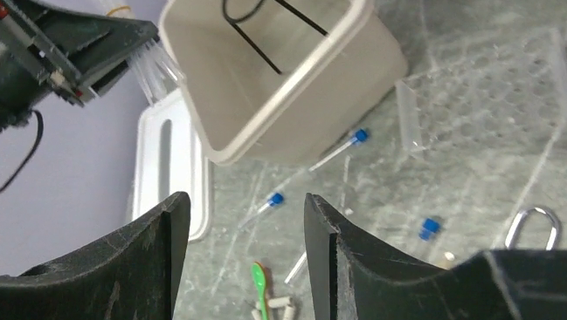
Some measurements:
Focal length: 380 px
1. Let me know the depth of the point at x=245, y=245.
20.2 inches.
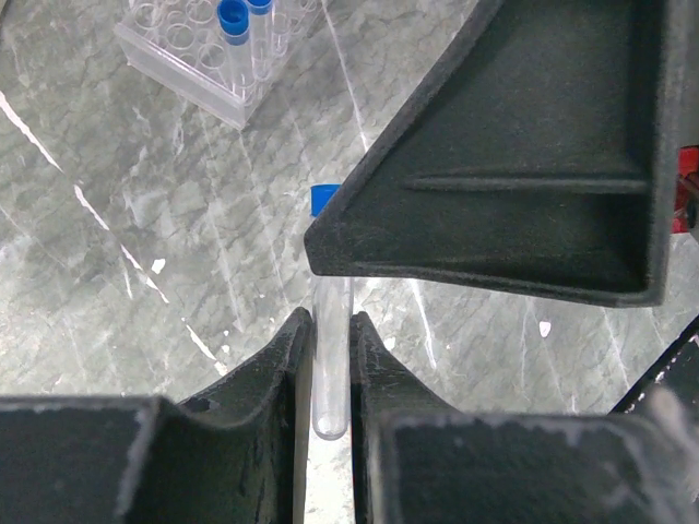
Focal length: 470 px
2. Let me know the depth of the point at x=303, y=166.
11.4 inches.
